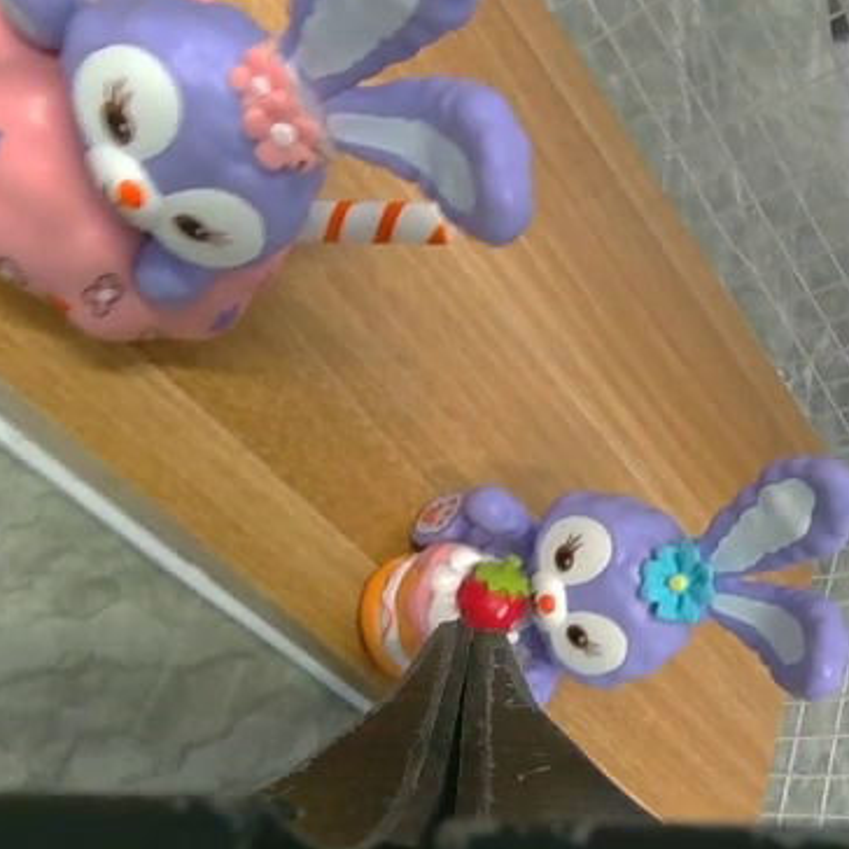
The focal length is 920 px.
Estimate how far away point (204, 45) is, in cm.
10.4
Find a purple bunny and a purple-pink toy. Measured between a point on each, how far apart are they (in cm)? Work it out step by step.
Purple bunny: pixel (215, 120), depth ≈ 10.6 cm
Purple-pink toy: pixel (614, 581), depth ≈ 15.9 cm
Offset across the image ≈ 7.7 cm
Depth offset = 15.9 − 10.6 = 5.3 cm
Straight-line distance = √(offset across the image² + depth offset²) = √(7.7² + 5.3²) = 9.3 cm
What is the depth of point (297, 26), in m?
0.101
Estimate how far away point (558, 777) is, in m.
0.086
